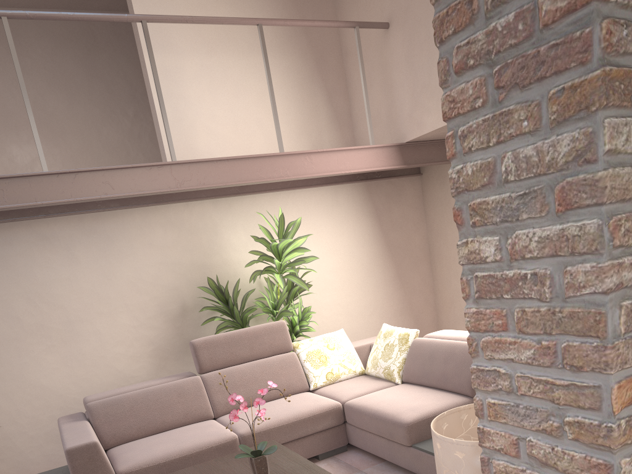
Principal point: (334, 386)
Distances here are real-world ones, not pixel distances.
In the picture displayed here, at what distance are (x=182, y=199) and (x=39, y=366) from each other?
1834 millimetres

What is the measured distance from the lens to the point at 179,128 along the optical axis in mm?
4855

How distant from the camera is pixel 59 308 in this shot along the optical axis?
4517mm

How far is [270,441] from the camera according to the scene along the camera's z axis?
3.46 m

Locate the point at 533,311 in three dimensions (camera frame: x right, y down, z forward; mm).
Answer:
(414, -156, 1165)

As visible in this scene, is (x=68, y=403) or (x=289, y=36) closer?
(x=68, y=403)

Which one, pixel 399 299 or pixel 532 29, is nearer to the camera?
pixel 532 29

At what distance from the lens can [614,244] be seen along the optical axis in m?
0.99

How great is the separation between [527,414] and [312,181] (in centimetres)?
464

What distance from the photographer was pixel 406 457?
11.2 feet

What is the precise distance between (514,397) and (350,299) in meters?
4.57

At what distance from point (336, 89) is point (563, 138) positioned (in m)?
5.13

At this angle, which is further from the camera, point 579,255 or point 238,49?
point 238,49

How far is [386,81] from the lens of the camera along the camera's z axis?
4.99 meters

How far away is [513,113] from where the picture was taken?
1.08m

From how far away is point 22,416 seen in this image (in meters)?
4.50

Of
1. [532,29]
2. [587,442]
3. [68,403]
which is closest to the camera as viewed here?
[532,29]

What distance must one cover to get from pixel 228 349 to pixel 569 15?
140 inches

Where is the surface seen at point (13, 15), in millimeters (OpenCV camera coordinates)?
(-2030, -2349, 3538)

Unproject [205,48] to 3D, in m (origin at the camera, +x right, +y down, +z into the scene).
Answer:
(-1.13, -2.94, 4.86)

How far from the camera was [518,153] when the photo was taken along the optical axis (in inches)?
43.3

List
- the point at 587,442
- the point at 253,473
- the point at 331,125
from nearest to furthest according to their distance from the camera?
the point at 587,442
the point at 253,473
the point at 331,125

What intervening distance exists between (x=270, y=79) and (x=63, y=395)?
9.93 ft
